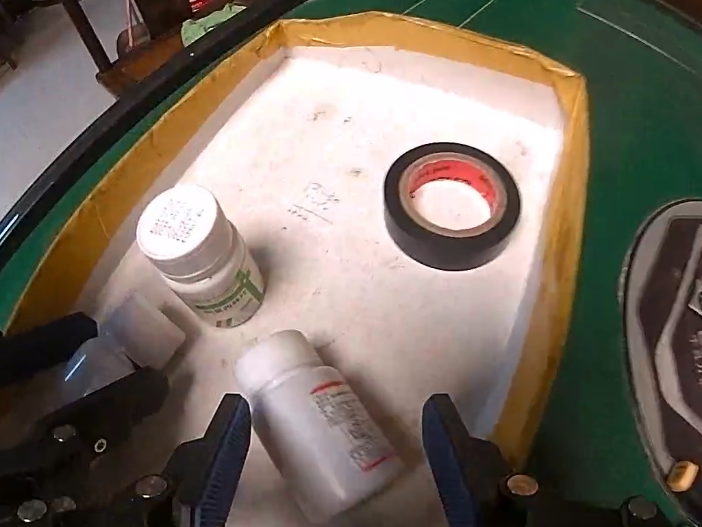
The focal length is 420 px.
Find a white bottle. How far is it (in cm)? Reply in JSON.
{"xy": [314, 427], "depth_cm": 12.0}
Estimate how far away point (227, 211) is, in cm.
19.5
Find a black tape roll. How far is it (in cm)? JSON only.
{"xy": [432, 244], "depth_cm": 16.4}
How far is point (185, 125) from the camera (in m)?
0.199
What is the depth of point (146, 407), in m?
0.133
